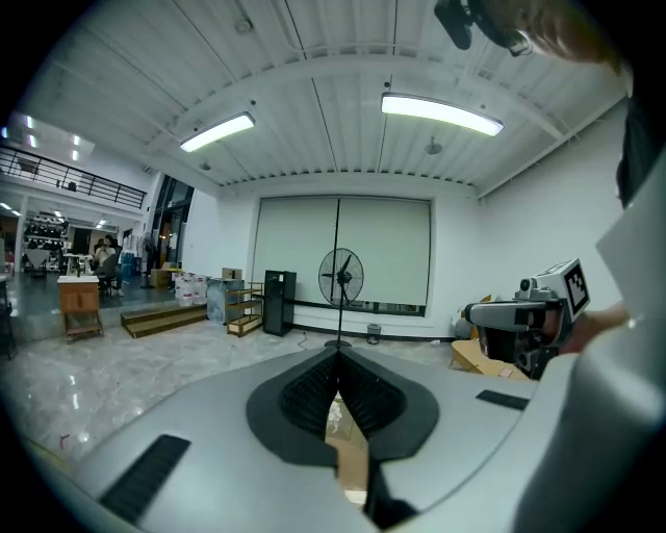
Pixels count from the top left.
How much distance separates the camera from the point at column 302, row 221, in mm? 3083 mm
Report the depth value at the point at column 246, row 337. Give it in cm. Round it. 214 cm
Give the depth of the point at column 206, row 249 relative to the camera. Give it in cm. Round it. 324 cm
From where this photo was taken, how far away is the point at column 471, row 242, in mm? 2372 mm
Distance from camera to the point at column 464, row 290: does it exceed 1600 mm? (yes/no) yes
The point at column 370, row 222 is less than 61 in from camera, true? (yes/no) no
